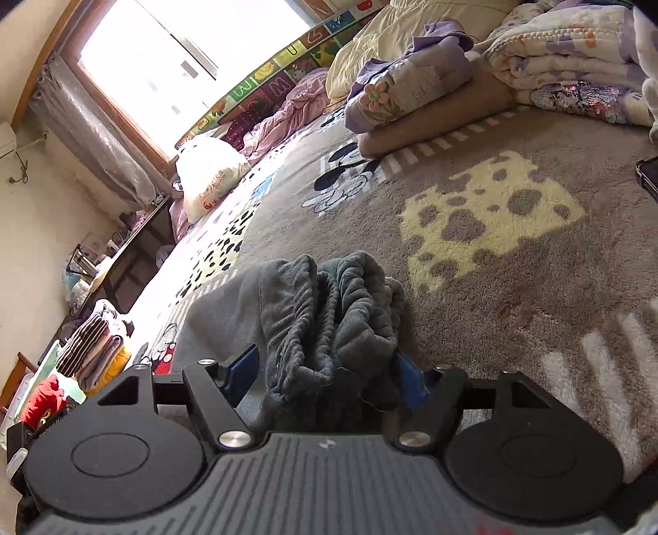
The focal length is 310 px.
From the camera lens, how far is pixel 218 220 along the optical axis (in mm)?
936

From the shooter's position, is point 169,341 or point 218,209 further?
point 218,209

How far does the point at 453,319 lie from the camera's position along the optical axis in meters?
0.171

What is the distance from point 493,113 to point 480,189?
17.0 cm

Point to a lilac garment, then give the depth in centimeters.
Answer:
(411, 82), 31.0 centimeters

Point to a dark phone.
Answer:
(648, 175)

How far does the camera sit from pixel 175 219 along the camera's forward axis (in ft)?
5.039

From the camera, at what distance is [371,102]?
1.147 ft

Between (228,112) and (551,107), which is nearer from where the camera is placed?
(551,107)

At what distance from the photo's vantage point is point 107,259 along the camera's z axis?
1.397 metres

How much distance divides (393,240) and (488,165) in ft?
0.397

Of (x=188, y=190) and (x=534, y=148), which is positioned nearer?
(x=534, y=148)

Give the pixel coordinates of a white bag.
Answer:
[210, 173]

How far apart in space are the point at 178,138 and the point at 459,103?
1.976m

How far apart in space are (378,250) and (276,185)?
50.3 centimetres

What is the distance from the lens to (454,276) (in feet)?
0.628

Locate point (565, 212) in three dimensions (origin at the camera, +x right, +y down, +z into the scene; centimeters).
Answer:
(16.2, -4.4, 15.5)

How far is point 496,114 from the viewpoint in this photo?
0.304m

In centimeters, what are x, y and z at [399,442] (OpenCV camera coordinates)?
(1.6, 3.5, 5.6)

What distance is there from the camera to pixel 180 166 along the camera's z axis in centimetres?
132.1
